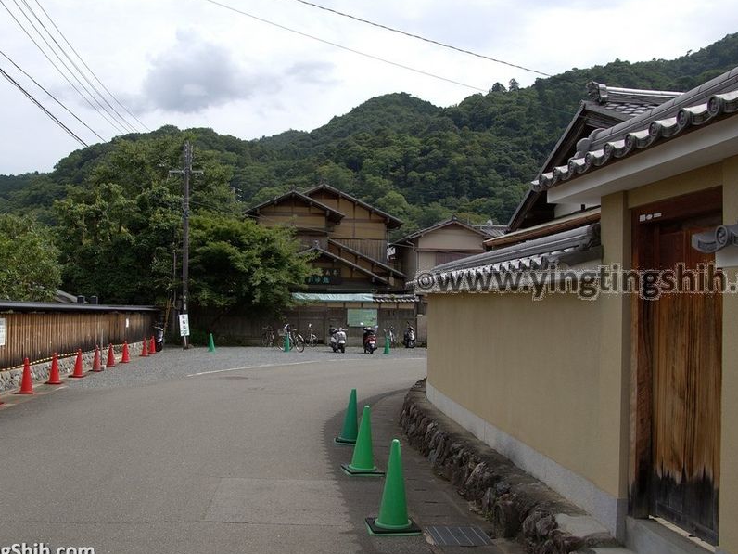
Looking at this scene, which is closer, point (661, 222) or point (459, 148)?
point (661, 222)

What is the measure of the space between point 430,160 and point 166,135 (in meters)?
24.0

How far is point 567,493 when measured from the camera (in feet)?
22.1

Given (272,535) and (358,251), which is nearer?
(272,535)

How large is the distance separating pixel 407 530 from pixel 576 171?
3.64m

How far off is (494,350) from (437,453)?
1.87 m

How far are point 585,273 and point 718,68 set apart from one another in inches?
910

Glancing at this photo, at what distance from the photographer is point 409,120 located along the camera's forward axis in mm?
77236

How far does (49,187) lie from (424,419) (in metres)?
58.5

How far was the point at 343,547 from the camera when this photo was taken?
6.46 meters

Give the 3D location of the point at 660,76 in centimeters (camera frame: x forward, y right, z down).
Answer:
(2744, 1058, -728)

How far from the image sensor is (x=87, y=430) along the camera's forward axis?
11.7 m

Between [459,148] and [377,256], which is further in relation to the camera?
[459,148]

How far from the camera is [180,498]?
7.68 meters

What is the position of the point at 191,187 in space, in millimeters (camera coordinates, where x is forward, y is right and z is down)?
(46713, -11319, -5674)

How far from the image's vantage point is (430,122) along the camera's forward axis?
7031cm

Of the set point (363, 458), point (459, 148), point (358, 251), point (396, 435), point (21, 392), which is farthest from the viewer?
point (459, 148)

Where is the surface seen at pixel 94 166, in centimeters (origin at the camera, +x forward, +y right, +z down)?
(5667, -2139, -859)

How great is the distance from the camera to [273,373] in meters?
22.4

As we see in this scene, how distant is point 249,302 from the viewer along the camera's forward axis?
3667cm

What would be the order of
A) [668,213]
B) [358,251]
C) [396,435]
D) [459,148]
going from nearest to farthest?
1. [668,213]
2. [396,435]
3. [358,251]
4. [459,148]

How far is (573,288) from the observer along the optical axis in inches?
264

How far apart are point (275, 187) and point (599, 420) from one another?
60620 millimetres
